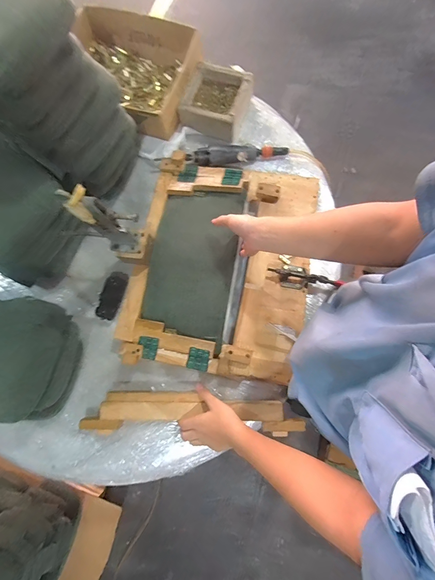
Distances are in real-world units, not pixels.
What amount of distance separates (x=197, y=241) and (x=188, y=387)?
0.348 meters

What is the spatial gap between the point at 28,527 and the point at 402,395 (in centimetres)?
125.6

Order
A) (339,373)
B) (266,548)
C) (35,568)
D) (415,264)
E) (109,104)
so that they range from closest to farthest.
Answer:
(415,264)
(339,373)
(109,104)
(35,568)
(266,548)

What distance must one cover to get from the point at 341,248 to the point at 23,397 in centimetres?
64.2

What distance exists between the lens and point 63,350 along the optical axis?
61.9cm

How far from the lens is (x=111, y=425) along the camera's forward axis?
0.656 m

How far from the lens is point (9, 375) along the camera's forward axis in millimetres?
570

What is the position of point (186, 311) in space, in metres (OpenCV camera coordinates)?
(-0.071, 0.051, 0.677)

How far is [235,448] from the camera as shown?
0.551m

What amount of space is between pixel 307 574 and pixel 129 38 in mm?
2095

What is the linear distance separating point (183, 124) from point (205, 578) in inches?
70.88

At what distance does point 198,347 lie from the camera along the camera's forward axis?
64.4cm

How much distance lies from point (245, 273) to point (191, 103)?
0.499 metres

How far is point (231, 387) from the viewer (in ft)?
2.240

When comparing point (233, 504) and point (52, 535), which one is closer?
point (52, 535)

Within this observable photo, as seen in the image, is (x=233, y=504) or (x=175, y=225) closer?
(x=175, y=225)

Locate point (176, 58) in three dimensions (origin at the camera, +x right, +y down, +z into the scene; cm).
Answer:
(-11.9, -68.3, 85.8)

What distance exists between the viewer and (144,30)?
0.855 meters

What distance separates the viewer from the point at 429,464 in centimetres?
20.8

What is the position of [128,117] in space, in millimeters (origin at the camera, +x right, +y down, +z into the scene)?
(-213, -412, 697)

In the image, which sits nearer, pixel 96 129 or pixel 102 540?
pixel 96 129

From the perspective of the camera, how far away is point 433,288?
9.22 inches

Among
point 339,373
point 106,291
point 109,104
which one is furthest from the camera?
point 106,291
